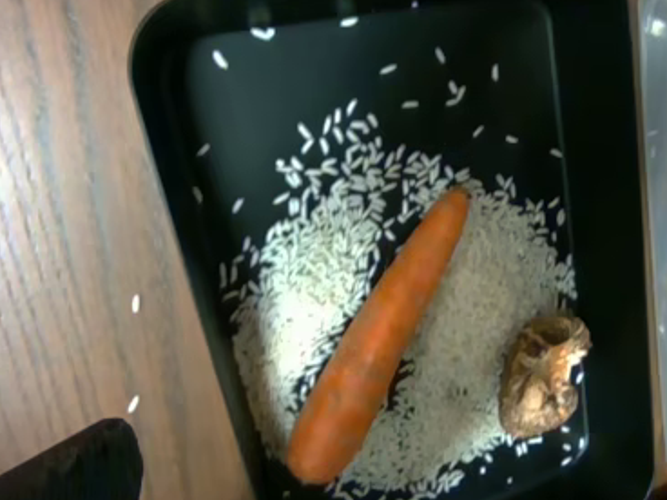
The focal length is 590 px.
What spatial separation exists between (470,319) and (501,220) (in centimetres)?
4.9

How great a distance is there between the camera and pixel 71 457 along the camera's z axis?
0.275ft

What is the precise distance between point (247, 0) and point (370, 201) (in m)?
0.091

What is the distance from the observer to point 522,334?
0.271 meters

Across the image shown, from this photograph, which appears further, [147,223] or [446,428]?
[446,428]

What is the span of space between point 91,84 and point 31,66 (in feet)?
0.059

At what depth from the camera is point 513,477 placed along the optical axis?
301mm

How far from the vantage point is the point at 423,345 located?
0.267 meters

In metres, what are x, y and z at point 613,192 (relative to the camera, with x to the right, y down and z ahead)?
(0.126, -0.026, 0.249)

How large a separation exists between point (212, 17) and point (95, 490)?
160 millimetres

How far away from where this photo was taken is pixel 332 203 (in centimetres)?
24.2

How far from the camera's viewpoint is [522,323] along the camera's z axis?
279 millimetres

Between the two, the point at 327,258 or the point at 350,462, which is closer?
the point at 327,258

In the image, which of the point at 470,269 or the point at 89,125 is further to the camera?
the point at 470,269

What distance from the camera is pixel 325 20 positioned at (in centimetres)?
22.5

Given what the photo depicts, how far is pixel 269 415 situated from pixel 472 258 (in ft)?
0.365

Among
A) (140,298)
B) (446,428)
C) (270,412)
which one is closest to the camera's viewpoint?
(140,298)

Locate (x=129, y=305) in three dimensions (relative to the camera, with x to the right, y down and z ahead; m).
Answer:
(-0.075, 0.021, 0.234)

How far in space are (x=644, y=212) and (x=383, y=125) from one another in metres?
0.119

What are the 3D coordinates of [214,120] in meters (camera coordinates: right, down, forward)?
(-0.043, -0.048, 0.224)

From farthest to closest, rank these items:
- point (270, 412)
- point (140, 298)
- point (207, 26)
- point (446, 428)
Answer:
point (446, 428), point (270, 412), point (140, 298), point (207, 26)

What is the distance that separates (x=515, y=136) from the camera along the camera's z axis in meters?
0.257

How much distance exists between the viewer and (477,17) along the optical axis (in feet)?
0.788
